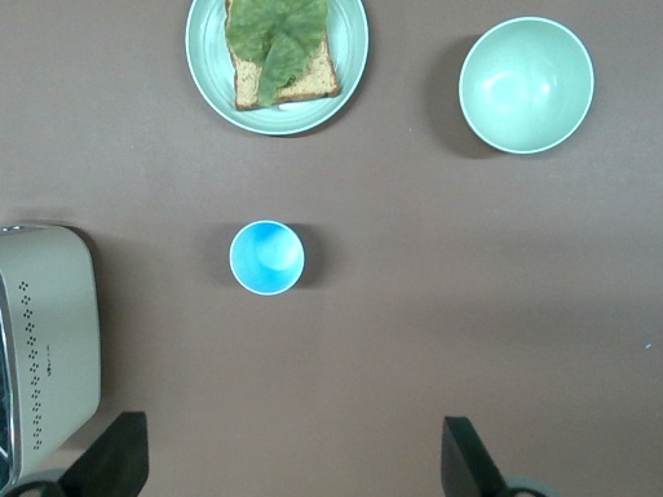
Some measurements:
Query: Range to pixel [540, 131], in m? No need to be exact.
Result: Approximately 0.54 m.
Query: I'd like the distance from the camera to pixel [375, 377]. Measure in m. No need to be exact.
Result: Approximately 0.61 m.
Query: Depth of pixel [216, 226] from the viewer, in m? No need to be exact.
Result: Approximately 0.59 m.
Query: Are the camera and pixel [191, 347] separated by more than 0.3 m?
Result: Yes.
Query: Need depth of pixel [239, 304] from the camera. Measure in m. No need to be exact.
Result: Approximately 0.60 m.
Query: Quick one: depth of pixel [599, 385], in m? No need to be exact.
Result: Approximately 0.60 m.
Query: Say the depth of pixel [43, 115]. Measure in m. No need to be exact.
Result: Approximately 0.58 m.
